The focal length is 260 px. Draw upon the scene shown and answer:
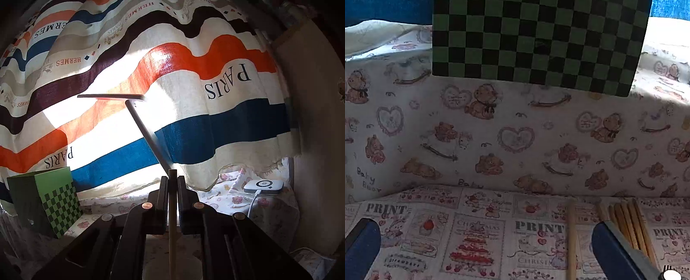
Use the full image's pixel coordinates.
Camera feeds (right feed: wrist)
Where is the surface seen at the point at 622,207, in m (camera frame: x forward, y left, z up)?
(0.298, -0.136, -0.084)

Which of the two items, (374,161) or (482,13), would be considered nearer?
(482,13)

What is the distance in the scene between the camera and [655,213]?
0.301 metres

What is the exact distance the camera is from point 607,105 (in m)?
0.244

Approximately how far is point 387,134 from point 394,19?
0.128 meters

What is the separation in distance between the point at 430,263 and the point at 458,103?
152 mm

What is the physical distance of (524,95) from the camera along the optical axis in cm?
23.3

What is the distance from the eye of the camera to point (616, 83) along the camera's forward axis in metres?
0.210

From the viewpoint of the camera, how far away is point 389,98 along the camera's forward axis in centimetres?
22.8

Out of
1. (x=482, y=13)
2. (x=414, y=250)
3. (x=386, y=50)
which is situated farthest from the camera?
(x=386, y=50)

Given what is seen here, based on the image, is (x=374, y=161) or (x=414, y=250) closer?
(x=414, y=250)

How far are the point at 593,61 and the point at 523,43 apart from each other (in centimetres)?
5.9

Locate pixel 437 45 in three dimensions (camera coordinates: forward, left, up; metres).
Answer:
(0.183, 0.061, 0.075)

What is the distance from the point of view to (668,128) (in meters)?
0.262

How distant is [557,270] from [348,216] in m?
0.240

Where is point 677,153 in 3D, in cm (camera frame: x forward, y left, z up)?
(28.2, -20.9, -1.5)

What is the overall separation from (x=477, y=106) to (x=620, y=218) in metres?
0.210

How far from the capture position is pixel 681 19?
0.993 feet

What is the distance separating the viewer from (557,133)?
0.847ft

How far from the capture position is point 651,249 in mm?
245

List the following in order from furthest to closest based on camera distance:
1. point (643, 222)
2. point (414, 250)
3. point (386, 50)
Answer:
1. point (643, 222)
2. point (386, 50)
3. point (414, 250)

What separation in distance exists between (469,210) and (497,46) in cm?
17.2

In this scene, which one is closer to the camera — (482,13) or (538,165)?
(482,13)
